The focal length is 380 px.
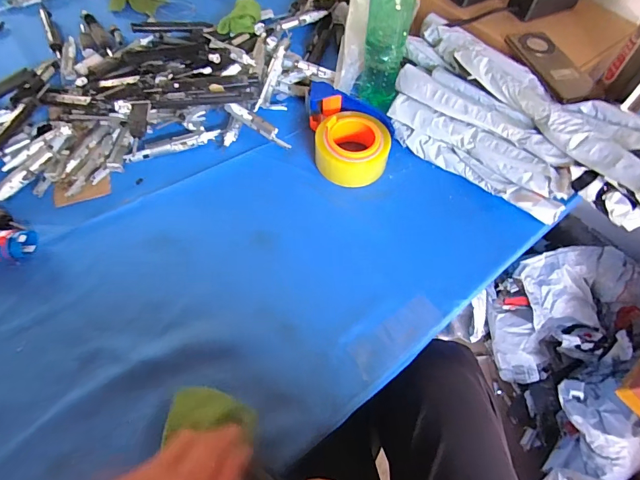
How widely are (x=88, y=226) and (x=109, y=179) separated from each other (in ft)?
0.232

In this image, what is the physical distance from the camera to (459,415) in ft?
1.321

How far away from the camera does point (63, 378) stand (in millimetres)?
387

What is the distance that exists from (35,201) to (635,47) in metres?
0.836

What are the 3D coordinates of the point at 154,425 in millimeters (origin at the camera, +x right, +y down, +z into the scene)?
(-157, 177, 380)

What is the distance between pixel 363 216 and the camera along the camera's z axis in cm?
50.3

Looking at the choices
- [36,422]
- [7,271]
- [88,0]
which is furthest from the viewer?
[88,0]

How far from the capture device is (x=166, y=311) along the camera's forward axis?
433 mm

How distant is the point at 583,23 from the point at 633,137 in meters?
0.300

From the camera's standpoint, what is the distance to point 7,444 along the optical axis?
359 mm

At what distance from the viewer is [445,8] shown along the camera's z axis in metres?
0.633

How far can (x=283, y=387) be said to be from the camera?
0.397 m

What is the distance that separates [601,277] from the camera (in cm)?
83.2

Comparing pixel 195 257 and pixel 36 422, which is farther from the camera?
pixel 195 257

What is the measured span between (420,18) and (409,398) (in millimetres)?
611

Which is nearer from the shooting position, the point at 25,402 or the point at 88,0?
the point at 25,402

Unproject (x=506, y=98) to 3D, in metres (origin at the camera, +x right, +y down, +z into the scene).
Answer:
(0.254, -0.193, 0.492)

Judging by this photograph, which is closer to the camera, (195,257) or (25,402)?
(25,402)

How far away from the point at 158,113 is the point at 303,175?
0.226m

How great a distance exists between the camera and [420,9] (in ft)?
2.089

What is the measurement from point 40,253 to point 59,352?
132 mm

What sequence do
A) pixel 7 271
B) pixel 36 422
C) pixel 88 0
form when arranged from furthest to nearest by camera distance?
pixel 88 0
pixel 7 271
pixel 36 422

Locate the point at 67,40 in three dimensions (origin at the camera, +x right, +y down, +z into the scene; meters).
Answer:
(-0.432, -0.344, 0.657)
